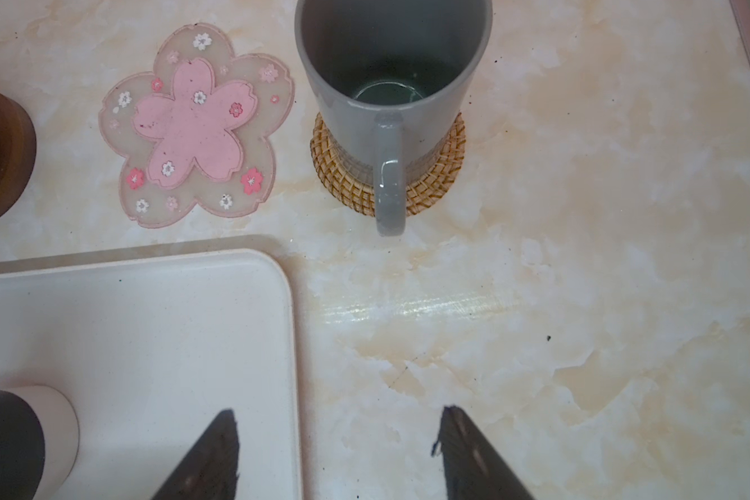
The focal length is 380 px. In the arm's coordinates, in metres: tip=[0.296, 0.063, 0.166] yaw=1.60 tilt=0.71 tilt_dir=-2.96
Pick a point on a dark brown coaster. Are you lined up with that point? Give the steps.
Dark brown coaster: pixel (13, 155)
Going straight down, the gripper lands at: (363, 356)
Gap right in the picture ≈ -0.265 m
Gap up in the picture ≈ 0.137 m
Picture right, in the arm's axes = (cos(yaw), sin(yaw)) = (cos(1.60), sin(1.60)) = (-0.029, 1.000)
Picture up, in the arm's axes = (-sin(yaw), cos(yaw)) = (-1.000, -0.029)
Move = gap right × picture right + gap up × picture up = -0.265 × (-0.029, 1.000) + 0.137 × (-1.000, -0.029) = (-0.129, -0.269) m
Goal = tip + move = (0.296, 0.063) + (-0.129, -0.269) = (0.167, -0.206) m
Distance to move = √((-0.129)² + (-0.269)²) = 0.298 m
Lined up (within 0.02 m)? 0.298 ≥ 0.02, so no
